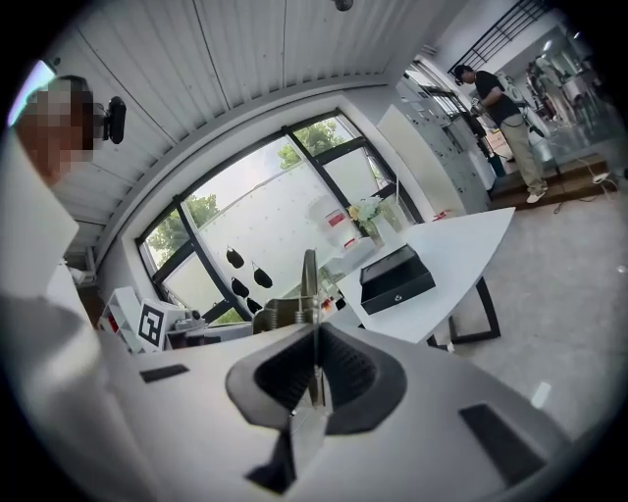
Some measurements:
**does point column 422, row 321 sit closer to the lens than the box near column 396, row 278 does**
yes

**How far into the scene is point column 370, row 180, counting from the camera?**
Roughly 204.7 cm from the viewpoint.

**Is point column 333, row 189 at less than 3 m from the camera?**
yes

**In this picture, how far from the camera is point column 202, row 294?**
Roughly 154.3 cm.

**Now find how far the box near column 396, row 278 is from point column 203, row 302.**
Just about 211.3 cm.

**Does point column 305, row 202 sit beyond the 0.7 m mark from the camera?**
yes

